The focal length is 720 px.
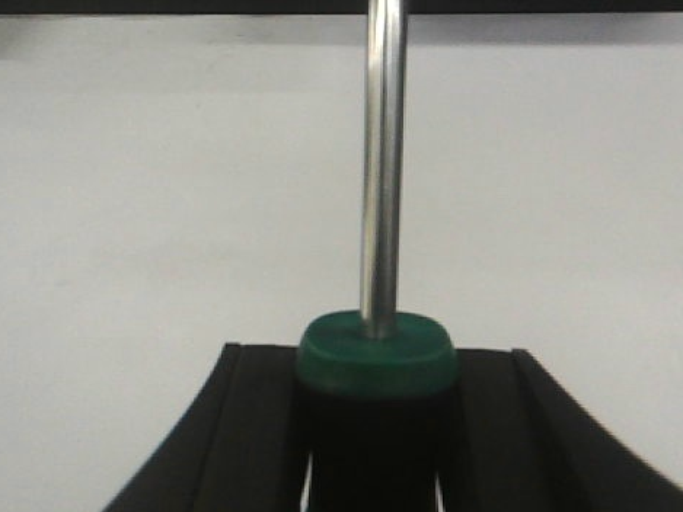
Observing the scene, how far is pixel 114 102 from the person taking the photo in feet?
2.611

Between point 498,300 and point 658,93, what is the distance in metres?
0.300

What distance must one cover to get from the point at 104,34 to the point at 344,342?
2.880 ft

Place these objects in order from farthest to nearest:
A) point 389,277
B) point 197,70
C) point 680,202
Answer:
point 197,70 > point 680,202 > point 389,277

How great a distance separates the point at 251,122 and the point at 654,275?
1.364ft

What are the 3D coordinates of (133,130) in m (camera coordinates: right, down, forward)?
(-0.216, -0.132, 0.761)

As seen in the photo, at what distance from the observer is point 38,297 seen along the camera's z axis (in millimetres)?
632

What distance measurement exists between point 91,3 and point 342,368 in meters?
0.934

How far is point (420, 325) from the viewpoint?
0.373 ft

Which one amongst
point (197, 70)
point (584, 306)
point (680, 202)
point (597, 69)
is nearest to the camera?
point (584, 306)

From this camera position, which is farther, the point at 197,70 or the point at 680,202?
the point at 197,70

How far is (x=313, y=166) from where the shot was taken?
69.1 cm

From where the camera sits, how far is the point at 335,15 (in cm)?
85.3

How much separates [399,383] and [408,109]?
0.641 meters

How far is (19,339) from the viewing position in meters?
0.606

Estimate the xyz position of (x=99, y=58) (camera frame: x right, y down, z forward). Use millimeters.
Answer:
(-282, -232, 853)

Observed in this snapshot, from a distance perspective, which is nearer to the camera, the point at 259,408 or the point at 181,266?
the point at 259,408

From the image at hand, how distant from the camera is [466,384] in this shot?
0.341ft

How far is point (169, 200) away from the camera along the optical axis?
2.256 ft

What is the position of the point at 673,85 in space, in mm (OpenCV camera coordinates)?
(331, -171, 698)

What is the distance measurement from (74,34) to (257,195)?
1.297 feet

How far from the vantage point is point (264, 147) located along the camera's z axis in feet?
2.356

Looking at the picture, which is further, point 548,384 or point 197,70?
point 197,70
